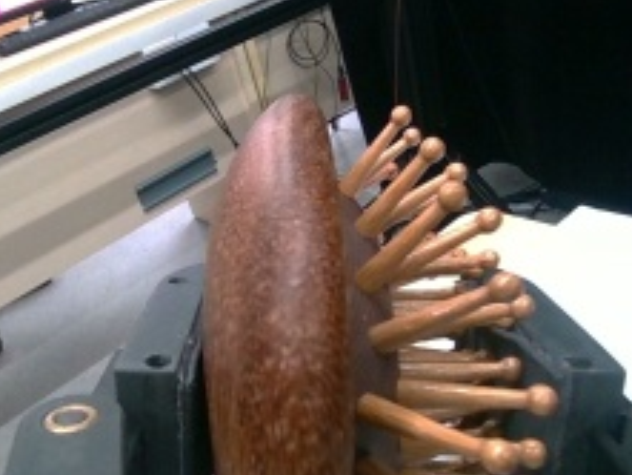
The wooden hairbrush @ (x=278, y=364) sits 7 centimetres from the camera.
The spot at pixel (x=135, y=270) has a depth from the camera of 191 centimetres.
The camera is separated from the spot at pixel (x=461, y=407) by 9 centimetres.
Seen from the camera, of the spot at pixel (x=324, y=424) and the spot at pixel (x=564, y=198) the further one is the spot at pixel (x=564, y=198).
